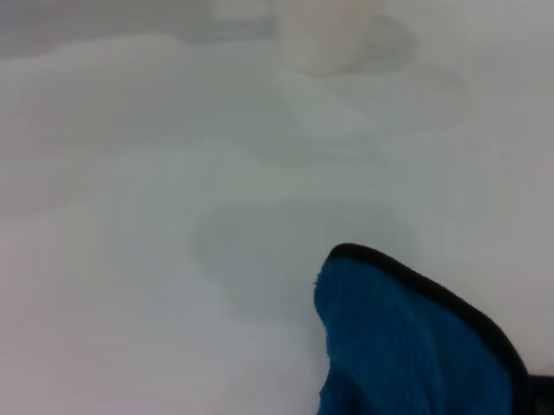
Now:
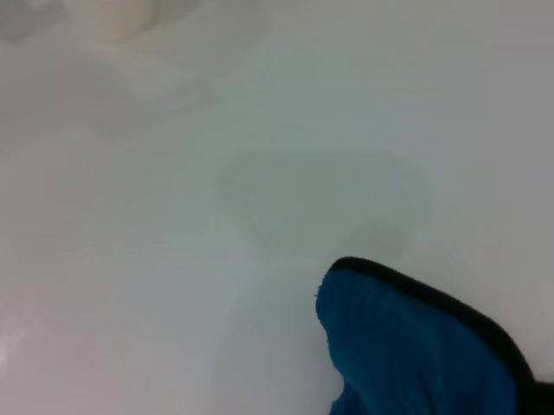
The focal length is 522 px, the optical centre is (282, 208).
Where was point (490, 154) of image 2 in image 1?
out of view
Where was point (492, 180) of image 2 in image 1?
out of view
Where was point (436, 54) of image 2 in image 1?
out of view
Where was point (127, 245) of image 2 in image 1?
[251, 258]
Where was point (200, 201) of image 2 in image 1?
[339, 234]
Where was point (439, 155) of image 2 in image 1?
out of view
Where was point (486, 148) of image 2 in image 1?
out of view
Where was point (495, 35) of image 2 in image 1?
out of view
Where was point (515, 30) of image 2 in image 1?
out of view
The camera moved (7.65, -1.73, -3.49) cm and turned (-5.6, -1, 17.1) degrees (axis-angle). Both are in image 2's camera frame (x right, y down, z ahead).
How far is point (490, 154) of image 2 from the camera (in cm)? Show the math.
Same point in image 1: out of view, so can't triangulate
Depth by eye ≈ 28.5 cm
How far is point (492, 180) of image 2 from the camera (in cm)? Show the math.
Same point in image 1: out of view, so can't triangulate
Depth by eye ≈ 27.7 cm
